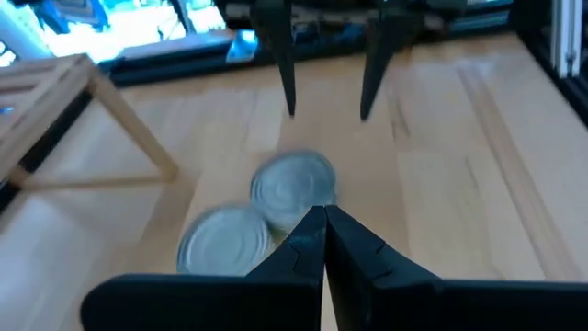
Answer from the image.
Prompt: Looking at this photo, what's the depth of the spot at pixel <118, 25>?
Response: 244.3 centimetres

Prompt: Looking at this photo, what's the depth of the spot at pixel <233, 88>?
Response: 47.6 centimetres

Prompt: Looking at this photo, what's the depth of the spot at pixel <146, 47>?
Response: 63.1 centimetres

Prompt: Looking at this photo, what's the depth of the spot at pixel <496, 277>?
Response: 23.1 centimetres

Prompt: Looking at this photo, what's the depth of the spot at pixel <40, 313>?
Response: 29.9 centimetres

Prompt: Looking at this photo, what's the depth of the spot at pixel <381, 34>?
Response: 21.4 centimetres

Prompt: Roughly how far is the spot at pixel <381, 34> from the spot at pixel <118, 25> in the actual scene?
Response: 292.1 centimetres

